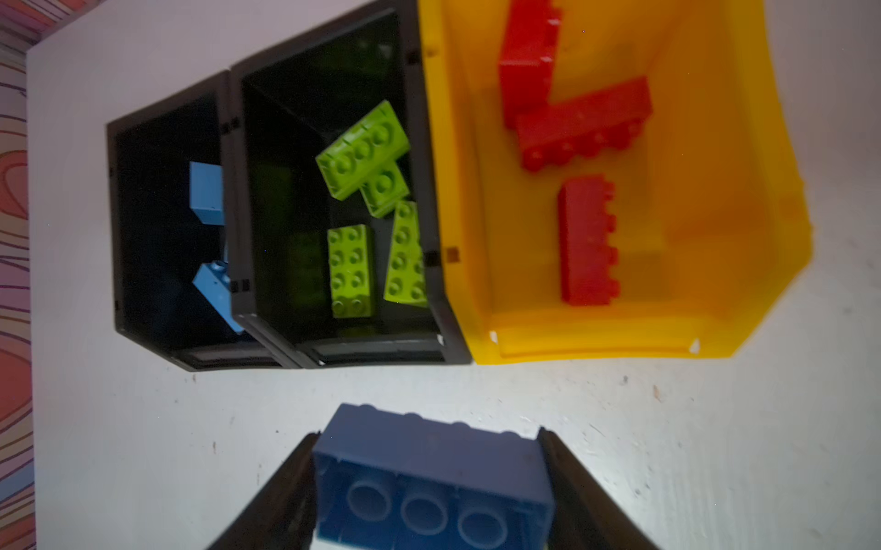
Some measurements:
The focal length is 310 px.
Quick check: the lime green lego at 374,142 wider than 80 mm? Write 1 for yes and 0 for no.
0
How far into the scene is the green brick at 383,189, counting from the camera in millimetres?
223
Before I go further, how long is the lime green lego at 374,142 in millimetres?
64
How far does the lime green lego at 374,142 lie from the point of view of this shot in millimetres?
211
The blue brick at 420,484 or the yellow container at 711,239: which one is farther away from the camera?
yellow container
